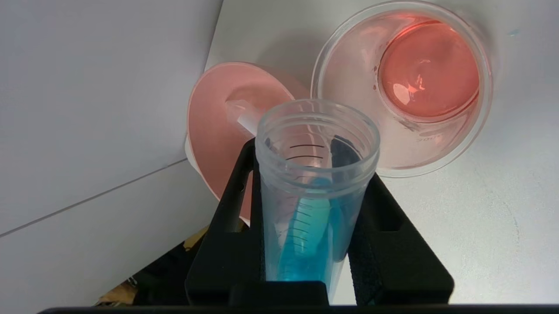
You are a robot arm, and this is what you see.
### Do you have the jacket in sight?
no

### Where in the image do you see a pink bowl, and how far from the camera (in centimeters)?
(214, 126), 30.0 centimetres

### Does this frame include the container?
yes

